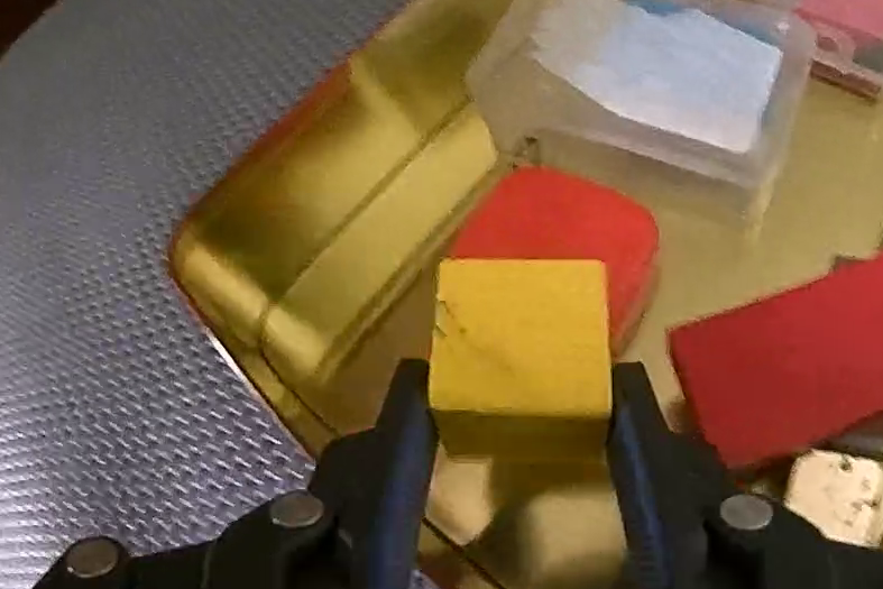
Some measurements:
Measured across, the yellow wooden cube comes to 2.9 centimeters.
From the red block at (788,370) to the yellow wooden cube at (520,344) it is 6.6 centimeters.
